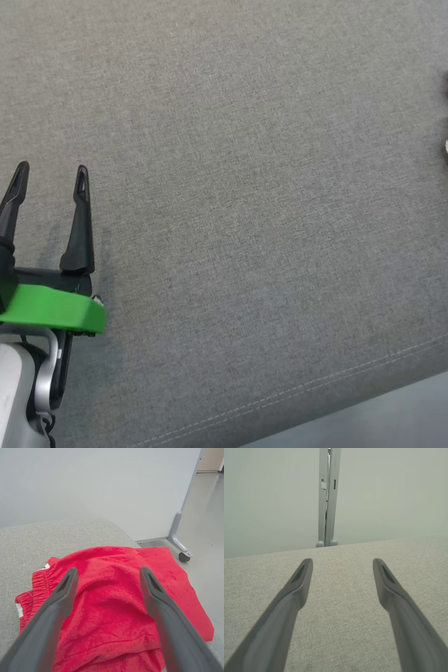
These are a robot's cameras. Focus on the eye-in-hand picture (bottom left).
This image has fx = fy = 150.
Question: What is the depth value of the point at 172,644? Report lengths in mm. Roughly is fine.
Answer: About 63mm.

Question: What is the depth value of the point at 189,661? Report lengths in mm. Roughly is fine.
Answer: About 56mm.

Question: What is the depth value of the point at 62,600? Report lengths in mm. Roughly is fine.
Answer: About 84mm.

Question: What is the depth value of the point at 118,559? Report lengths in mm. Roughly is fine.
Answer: About 194mm.

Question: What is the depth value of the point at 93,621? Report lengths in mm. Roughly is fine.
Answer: About 152mm.

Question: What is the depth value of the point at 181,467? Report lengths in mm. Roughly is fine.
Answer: About 730mm.

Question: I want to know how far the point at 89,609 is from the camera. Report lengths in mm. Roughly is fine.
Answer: About 157mm.

